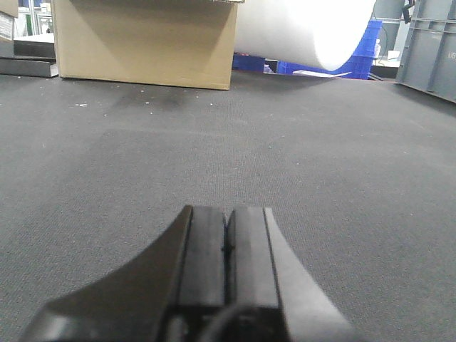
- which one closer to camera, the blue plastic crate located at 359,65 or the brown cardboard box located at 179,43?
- the brown cardboard box
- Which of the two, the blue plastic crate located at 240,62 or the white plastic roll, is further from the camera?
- the blue plastic crate
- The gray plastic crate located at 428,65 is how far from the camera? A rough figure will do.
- 1.10 m
